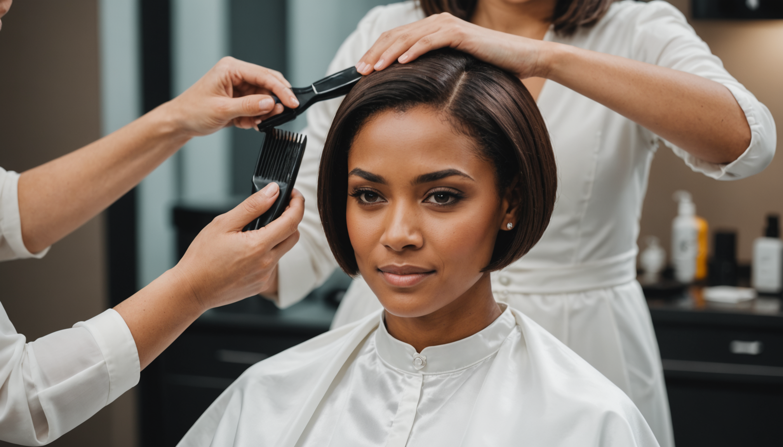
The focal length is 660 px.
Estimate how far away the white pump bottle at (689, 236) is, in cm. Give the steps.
Edge pixels: (687, 191), (685, 282)
True span: about 36.3 cm
Span in pixels = sqrt((687 - 685)^2 + (282 - 191)^2) = 91 px
Distance = focal length * true span / span in pixels = 660 * 36.3 / 91 = 263.3 cm
